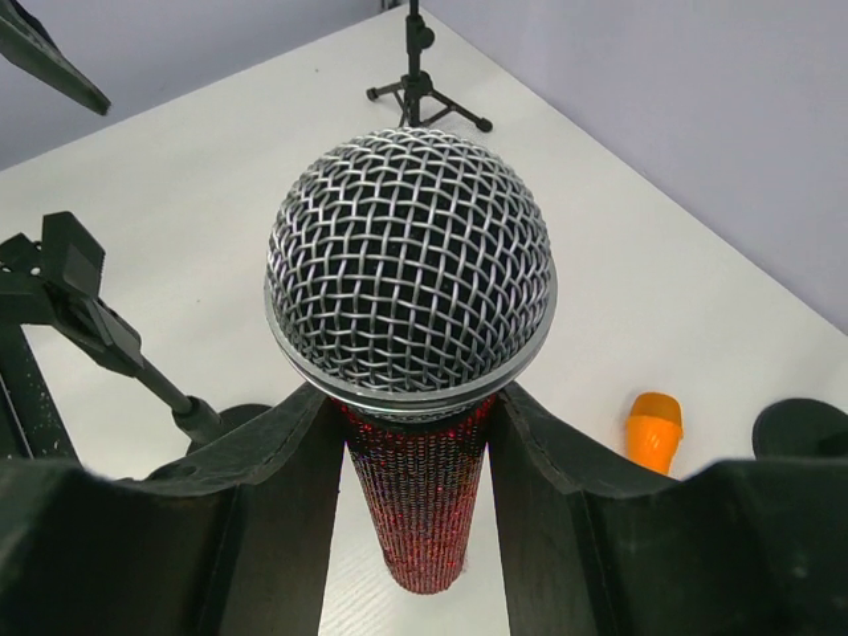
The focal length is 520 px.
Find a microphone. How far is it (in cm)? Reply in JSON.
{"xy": [411, 277], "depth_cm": 7.7}
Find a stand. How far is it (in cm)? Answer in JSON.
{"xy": [414, 86], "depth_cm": 61.9}
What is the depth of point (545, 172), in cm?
66.2
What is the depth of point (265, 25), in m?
0.79
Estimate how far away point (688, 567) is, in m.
0.04
